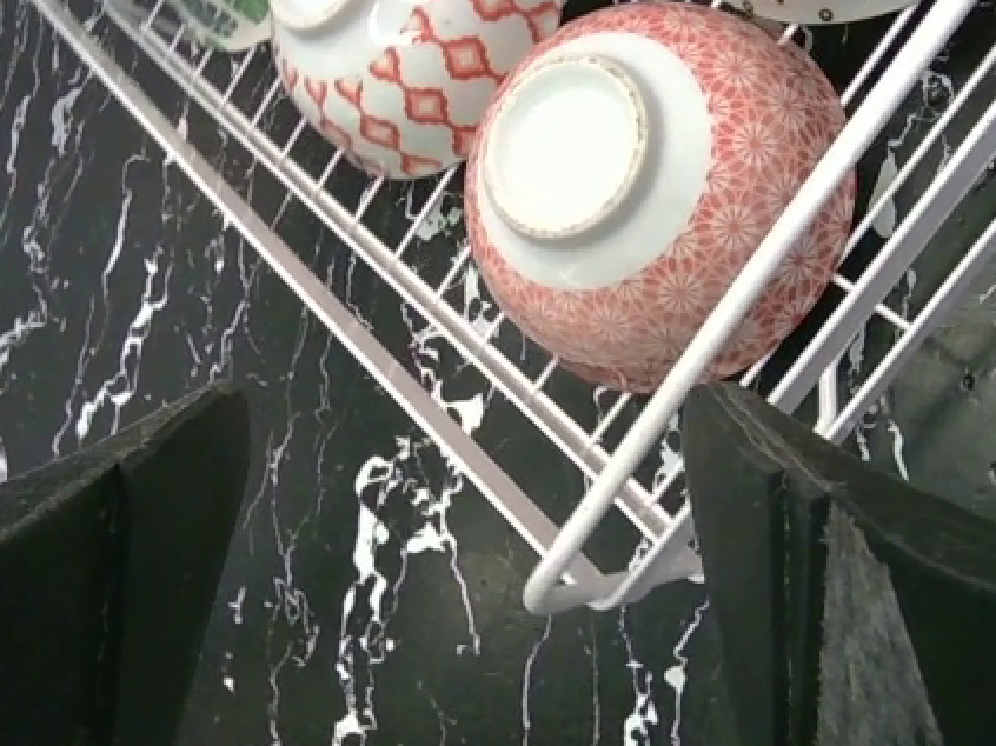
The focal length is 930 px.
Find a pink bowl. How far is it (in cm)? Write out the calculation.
Location: (691, 161)
Opposite edges: (517, 323), (733, 20)
Size in pixels = sqrt((733 - 517)^2 + (323 - 20)^2) = 372 px
Physical size ≈ 9.8 cm
Distance from the camera = focal length * physical size / size in pixels = 930 * 9.8 / 372 = 24.5 cm
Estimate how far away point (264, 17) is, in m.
0.379
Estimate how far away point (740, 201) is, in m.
0.223
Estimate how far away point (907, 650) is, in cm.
7.3
